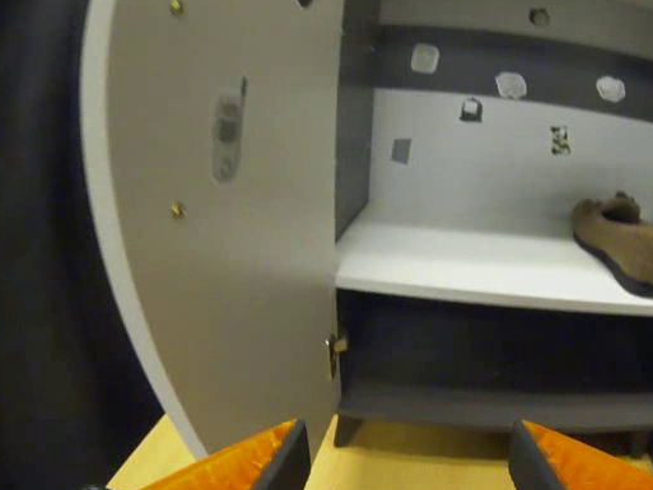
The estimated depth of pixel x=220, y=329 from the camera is 20 cm.
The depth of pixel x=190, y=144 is 17 cm.
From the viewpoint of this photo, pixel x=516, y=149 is 51 cm away.
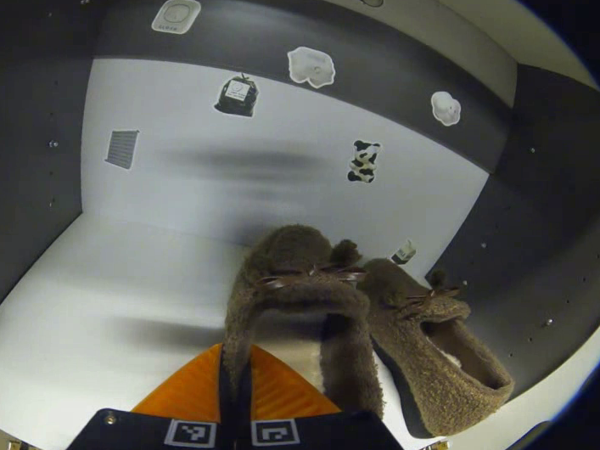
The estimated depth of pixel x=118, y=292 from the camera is 19 cm.
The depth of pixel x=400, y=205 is 30 cm.
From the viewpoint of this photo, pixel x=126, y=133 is 20 cm away.
